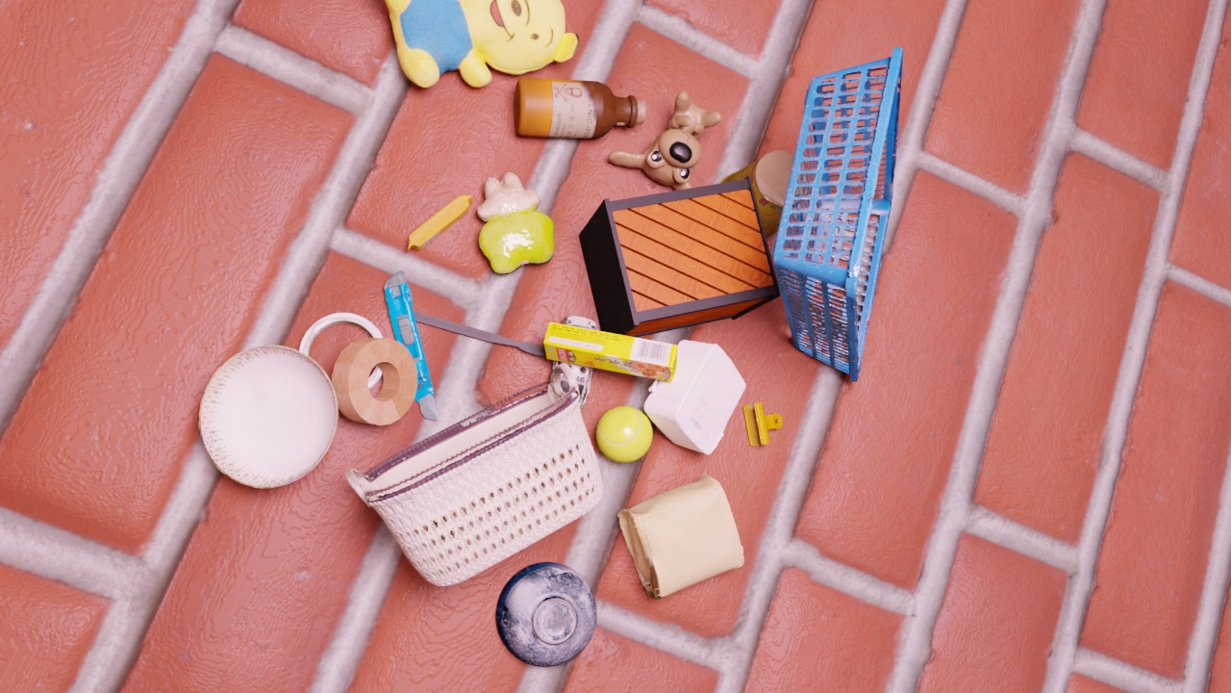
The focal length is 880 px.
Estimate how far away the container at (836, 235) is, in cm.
98.4
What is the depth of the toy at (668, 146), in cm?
107.5
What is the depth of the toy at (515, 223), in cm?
103.5
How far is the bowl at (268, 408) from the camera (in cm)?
92.4
